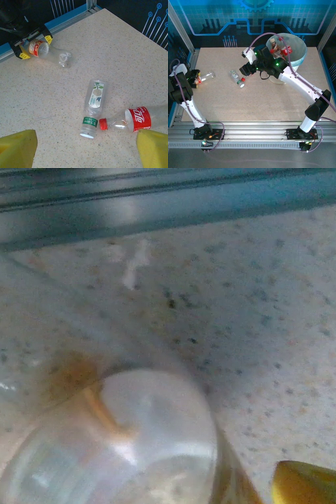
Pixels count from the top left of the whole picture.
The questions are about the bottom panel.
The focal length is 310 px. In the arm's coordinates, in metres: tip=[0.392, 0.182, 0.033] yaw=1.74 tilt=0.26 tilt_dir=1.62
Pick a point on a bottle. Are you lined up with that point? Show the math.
Bottle: at (116, 482)
Spot straight below the gripper: (112, 425)
Error right in the picture: about 0.000 m
Error up in the picture: about -0.027 m
Picture right, in the arm's axes = (cos(yaw), sin(yaw)) = (cos(1.74), sin(1.74)) = (-0.168, 0.986)
Picture up, in the arm's axes = (-sin(yaw), cos(yaw)) = (-0.986, -0.168)
Move = error right * picture right + error up * picture up = 0.000 * (-0.168, 0.986) + (-0.027) * (-0.986, -0.168) = (0.027, 0.005) m
New position = tip + move = (0.392, 0.182) + (0.027, 0.005) = (0.419, 0.187) m
Distance to move = sqrt(0.027^2 + 0.005^2) = 0.027 m
Lined up (within 0.02 m)? 0.027 >= 0.02, so no
